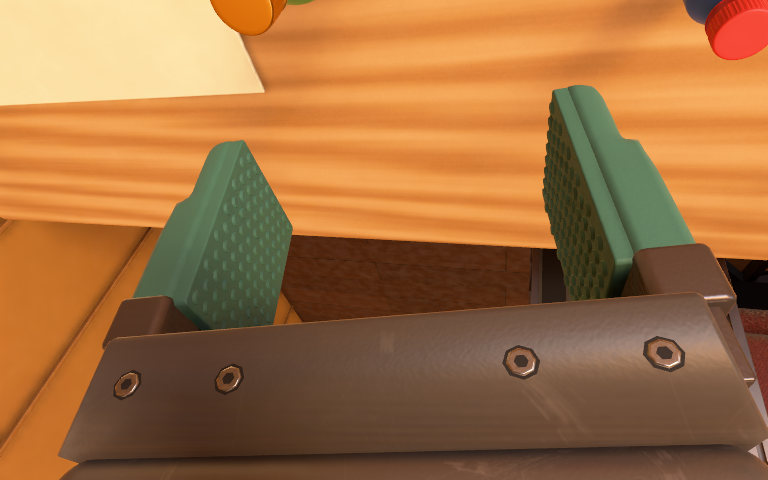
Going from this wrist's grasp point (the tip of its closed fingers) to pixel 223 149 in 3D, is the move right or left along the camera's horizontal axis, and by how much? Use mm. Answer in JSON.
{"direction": "left", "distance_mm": 48}

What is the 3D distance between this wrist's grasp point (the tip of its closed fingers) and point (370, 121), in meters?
0.30

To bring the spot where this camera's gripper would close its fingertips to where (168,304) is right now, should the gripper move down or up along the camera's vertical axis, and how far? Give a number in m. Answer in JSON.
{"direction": "down", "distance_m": 0.033}

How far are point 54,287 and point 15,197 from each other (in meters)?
0.67

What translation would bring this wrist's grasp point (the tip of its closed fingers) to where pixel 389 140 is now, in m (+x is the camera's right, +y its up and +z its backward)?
(0.000, 0.074, -0.297)

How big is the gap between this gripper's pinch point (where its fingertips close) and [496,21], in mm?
243

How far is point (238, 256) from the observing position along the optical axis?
0.365 feet

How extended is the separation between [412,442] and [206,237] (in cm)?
6.7

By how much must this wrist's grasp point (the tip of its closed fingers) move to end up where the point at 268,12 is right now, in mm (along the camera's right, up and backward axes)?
(-59, 85, -79)

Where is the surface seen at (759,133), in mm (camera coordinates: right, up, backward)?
(284, 81, -340)

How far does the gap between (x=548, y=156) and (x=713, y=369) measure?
7.6 cm

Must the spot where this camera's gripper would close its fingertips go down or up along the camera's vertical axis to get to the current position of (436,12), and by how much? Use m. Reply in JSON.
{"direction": "up", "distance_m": 0.143}

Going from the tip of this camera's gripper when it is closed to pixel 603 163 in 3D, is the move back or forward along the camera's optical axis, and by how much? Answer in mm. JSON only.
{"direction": "back", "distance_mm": 41}

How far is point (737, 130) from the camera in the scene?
34.2cm

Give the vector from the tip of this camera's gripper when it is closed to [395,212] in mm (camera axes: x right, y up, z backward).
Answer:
(8, 11, -379)

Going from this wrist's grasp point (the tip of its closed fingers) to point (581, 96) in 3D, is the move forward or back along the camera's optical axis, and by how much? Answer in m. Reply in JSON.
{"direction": "back", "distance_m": 0.027}

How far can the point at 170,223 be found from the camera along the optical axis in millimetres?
105

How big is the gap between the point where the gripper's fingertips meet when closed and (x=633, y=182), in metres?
0.06

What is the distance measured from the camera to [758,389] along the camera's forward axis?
0.65 m

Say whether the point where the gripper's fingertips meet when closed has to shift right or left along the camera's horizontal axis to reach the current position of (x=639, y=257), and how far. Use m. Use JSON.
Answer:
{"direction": "right", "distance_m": 0.037}
